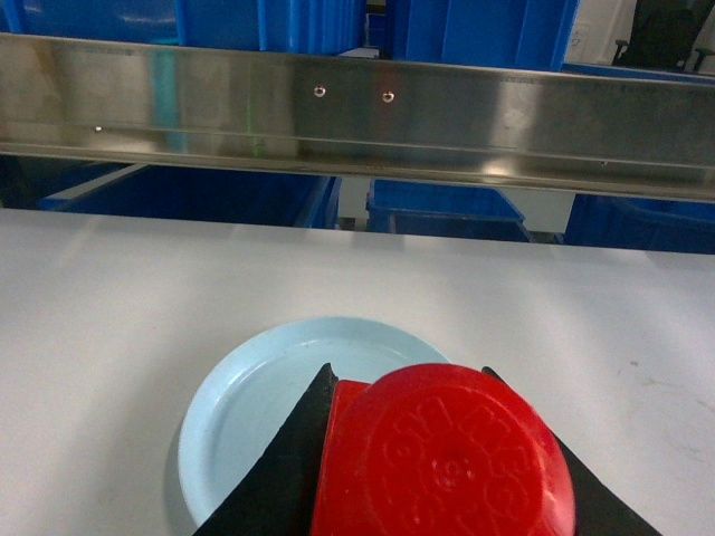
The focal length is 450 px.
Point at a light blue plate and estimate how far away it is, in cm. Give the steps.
Location: (258, 414)
Edges: (176, 464), (385, 324)
Apparent size = √((385 − 176)² + (464 − 324)²) = 252 px
Physical size ≈ 16.9 cm
Distance from the camera = focal length × physical size / apparent size = 450 × 16.9 / 252 = 30.2 cm
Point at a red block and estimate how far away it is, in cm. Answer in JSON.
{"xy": [447, 458], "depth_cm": 6.2}
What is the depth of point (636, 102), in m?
0.372
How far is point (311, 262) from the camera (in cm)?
44.3
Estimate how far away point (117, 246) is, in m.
0.445
